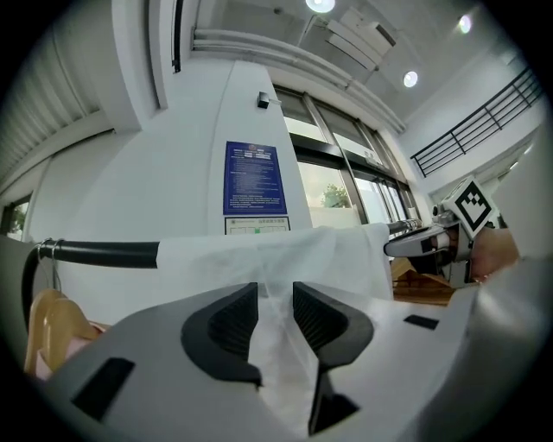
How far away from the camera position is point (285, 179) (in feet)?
2.312

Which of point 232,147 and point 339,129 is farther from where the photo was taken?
point 339,129

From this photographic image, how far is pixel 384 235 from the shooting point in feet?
0.615

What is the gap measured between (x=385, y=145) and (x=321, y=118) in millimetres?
2850

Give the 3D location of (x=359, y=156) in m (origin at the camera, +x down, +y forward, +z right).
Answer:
(-0.961, 1.652, 1.231)

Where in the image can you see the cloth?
[286, 255]

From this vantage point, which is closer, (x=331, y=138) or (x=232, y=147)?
(x=232, y=147)

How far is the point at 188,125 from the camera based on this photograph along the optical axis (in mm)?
623

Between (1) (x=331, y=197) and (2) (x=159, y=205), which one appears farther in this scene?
(1) (x=331, y=197)

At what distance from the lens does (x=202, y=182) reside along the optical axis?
54.9 centimetres

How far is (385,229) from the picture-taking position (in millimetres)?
197

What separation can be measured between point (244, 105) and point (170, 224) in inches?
40.38

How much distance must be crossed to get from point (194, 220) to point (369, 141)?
383.9 cm

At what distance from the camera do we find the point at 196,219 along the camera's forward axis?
1.624 feet

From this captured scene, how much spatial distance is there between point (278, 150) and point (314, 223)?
667 millimetres

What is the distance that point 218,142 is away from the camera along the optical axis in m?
0.640

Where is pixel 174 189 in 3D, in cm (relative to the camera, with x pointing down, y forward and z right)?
(-14.3, 50.0, -46.3)

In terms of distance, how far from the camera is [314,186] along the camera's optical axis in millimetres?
1316
